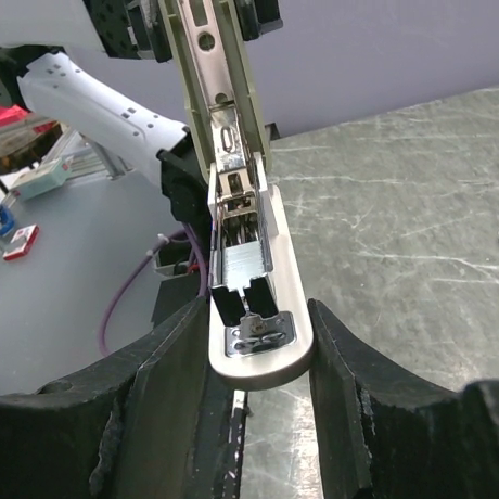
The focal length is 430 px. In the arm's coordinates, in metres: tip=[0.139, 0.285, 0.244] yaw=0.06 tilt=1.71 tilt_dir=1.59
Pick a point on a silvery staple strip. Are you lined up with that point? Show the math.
Silvery staple strip: at (240, 264)
Spot straight below the gripper: below the image
Error right in the image ≈ 0.006 m
Error up in the image ≈ -0.011 m (measured parallel to the ground, though from here the point appears above the landing spot)
Image right, in the arm's axes = (cos(yaw), sin(yaw)) = (cos(0.06), sin(0.06)) = (0.998, 0.060)
Image up, in the arm's axes = (-sin(yaw), cos(yaw)) = (-0.060, 0.998)
Move = error right × image right + error up × image up = 0.006 × (0.998, 0.060) + (-0.011) × (-0.060, 0.998) = (0.007, -0.011) m
Target = tip + move = (0.139, 0.285) + (0.007, -0.011) = (0.146, 0.274) m
Distance to move = √(0.007² + (-0.011)²) = 0.013 m
Lined up (within 0.02 m)? 0.013 < 0.02, so yes
